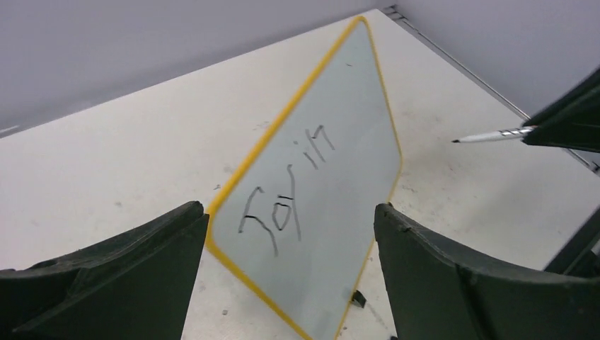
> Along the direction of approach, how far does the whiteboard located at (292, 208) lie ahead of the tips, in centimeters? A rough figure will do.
8 cm
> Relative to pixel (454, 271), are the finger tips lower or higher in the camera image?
Higher
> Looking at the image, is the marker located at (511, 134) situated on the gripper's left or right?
Right
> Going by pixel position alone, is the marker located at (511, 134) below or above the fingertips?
Above
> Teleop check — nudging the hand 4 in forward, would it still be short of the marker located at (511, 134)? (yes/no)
Yes
